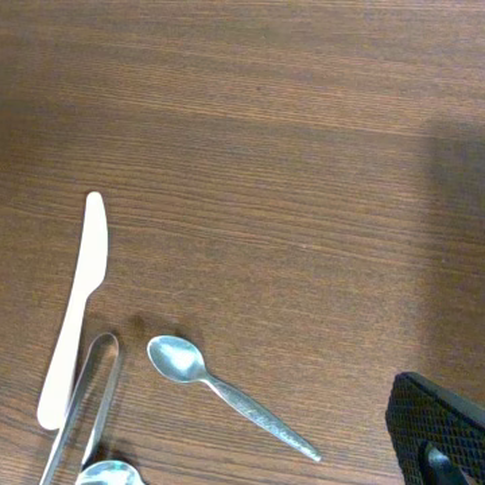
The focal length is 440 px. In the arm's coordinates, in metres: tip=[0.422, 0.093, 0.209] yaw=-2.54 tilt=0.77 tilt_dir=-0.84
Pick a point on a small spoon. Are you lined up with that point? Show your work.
Small spoon: pixel (173, 352)
Spot straight below the gripper: (222, 385)
Gap right in the picture ~ -0.034 m
Gap up in the picture ~ 0.022 m
Picture right, in the arm's axes = (cos(yaw), sin(yaw)) = (cos(-2.54), sin(-2.54)) = (-0.824, -0.566)
Picture up, in the arm's axes = (-sin(yaw), cos(yaw)) = (0.566, -0.824)
Move = gap right * picture right + gap up * picture up = -0.034 * (-0.824, -0.566) + 0.022 * (0.566, -0.824) = (0.040, 0.001) m
New position = tip + move = (0.422, 0.093) + (0.040, 0.001) = (0.462, 0.094) m
Length of the move = sqrt(0.040**2 + 0.001**2) = 0.040 m
Lined up (within 0.02 m)? 0.040 >= 0.02, so no
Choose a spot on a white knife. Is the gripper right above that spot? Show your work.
White knife: pixel (92, 263)
Spot straight below the gripper: (222, 385)
Gap right in the picture ~ -0.099 m
Gap up in the picture ~ 0.090 m
Picture right, in the arm's axes = (cos(yaw), sin(yaw)) = (cos(-2.54), sin(-2.54)) = (-0.824, -0.566)
Picture up, in the arm's axes = (-sin(yaw), cos(yaw)) = (0.566, -0.824)
Move = gap right * picture right + gap up * picture up = -0.099 * (-0.824, -0.566) + 0.090 * (0.566, -0.824) = (0.133, -0.018) m
New position = tip + move = (0.422, 0.093) + (0.133, -0.018) = (0.555, 0.075) m
Length of the move = sqrt(0.133**2 + (-0.018)**2) = 0.134 m
Lined up (within 0.02 m)? 0.134 >= 0.02, so no
